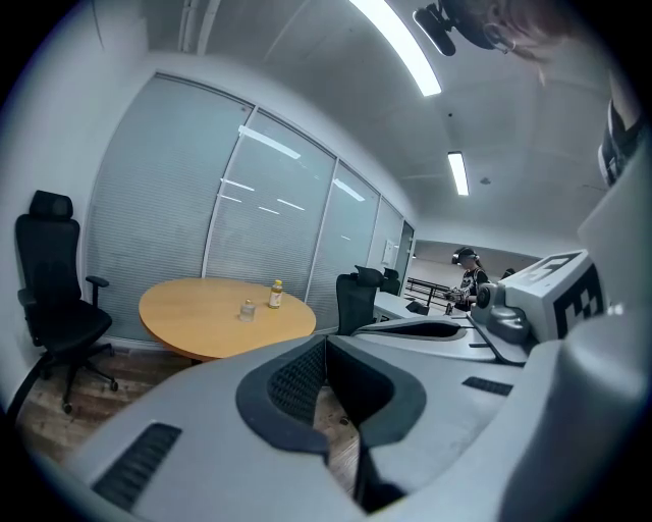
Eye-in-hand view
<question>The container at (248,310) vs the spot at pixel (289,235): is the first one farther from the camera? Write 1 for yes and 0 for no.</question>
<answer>0</answer>
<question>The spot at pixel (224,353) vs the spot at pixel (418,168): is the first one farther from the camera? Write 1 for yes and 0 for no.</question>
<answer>0</answer>
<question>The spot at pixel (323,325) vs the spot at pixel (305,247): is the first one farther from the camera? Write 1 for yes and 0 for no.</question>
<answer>1</answer>
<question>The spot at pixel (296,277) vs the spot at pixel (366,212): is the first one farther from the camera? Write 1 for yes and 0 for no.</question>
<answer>0</answer>
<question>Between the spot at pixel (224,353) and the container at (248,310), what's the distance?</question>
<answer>0.25 meters</answer>
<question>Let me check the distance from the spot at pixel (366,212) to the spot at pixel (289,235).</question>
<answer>1.34 meters</answer>
